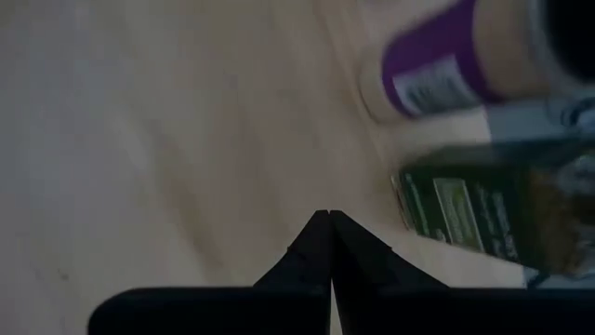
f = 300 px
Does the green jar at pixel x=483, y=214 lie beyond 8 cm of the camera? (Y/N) Y
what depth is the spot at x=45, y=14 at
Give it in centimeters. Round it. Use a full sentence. The z-distance from the camera to the spot at x=45, y=14 is 11 cm.
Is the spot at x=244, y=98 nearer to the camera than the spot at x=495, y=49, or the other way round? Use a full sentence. Out of the spot at x=495, y=49 and the spot at x=244, y=98, closest to the camera is the spot at x=495, y=49.
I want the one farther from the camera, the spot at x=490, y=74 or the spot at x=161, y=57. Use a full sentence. Of the spot at x=490, y=74 and the spot at x=161, y=57, the one sitting further away is the spot at x=161, y=57.
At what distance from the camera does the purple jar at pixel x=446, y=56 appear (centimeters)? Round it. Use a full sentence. The depth of the purple jar at pixel x=446, y=56 is 11 cm.
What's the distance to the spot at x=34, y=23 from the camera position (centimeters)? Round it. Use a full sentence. In this image, the depth of the spot at x=34, y=23 is roughly 11 cm.
